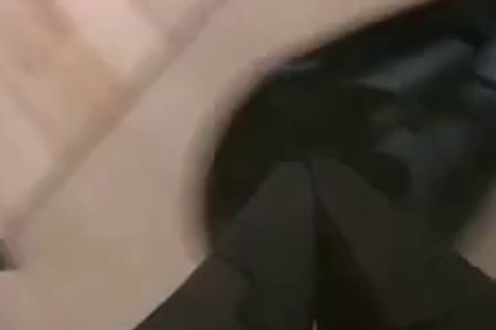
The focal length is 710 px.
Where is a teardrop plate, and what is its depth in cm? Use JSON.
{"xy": [424, 99], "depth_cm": 13.2}
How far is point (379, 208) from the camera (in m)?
0.09
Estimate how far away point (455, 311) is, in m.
0.06
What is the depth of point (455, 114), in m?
0.13
